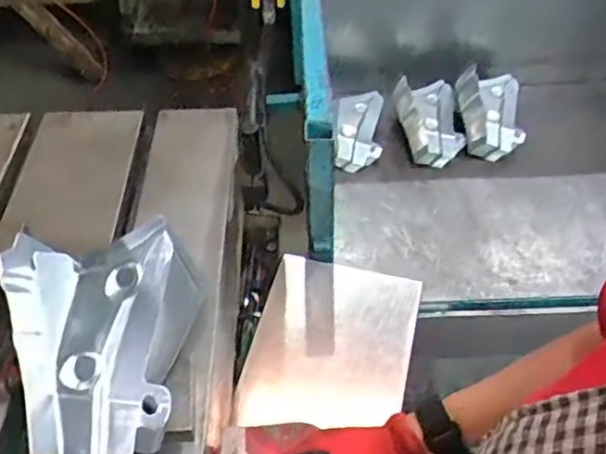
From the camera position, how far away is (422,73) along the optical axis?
1406 millimetres

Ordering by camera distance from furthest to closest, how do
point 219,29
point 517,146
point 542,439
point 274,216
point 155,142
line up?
point 219,29 > point 517,146 > point 274,216 > point 155,142 > point 542,439

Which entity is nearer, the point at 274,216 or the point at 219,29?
the point at 274,216

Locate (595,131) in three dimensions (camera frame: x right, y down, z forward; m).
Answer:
(0.668, -0.219, 1.432)

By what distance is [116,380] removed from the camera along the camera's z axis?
1.785 feet

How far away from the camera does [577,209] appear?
4.004 feet

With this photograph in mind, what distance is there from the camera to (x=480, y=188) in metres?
1.326

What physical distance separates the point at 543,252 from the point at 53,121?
2.892 ft

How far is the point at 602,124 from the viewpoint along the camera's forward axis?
1431 mm

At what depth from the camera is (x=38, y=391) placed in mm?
537

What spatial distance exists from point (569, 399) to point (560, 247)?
0.972m

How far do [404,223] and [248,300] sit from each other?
0.399 meters

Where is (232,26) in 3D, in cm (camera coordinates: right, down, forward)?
(-30.5, -86.3, 269.3)

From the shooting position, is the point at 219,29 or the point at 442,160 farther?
the point at 219,29

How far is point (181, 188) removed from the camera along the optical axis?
0.897 metres

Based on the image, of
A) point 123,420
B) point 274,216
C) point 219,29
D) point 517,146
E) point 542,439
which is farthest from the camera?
point 219,29

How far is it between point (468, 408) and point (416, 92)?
3.341 ft

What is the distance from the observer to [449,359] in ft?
4.278

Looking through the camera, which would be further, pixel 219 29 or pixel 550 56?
pixel 219 29

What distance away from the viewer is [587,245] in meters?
1.172

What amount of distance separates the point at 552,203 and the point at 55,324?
1008 mm

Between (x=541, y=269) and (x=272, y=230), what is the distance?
50.1 centimetres

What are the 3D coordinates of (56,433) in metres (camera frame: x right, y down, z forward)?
(-0.211, 0.177, 0.537)
